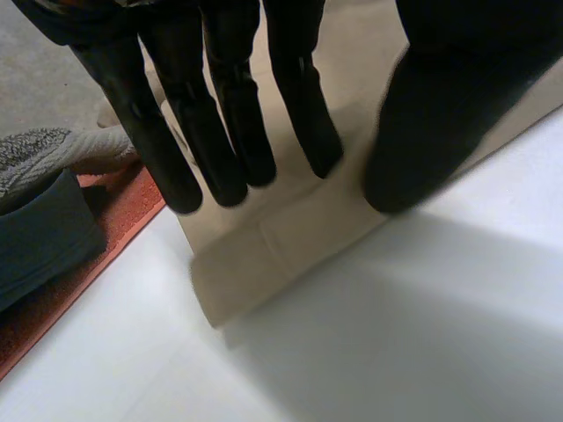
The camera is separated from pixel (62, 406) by 6.3 inches.
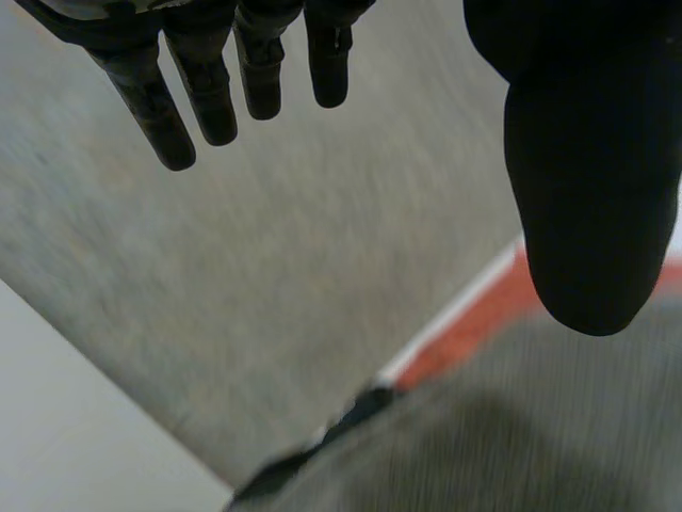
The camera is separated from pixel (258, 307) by 20.9 inches.
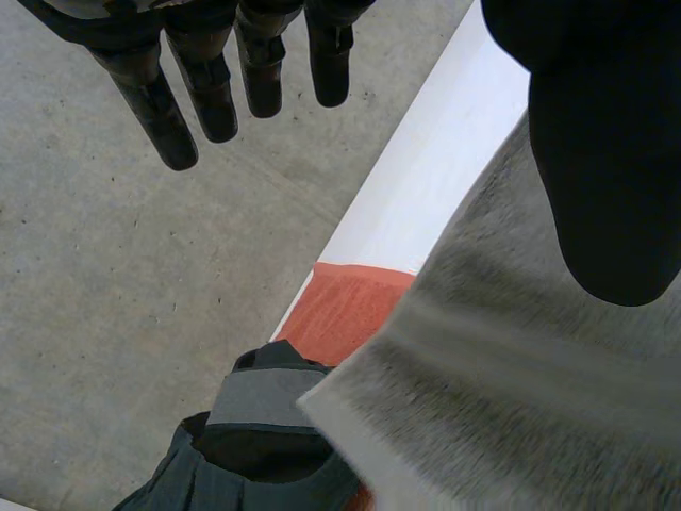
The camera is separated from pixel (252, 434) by 11.3 inches.
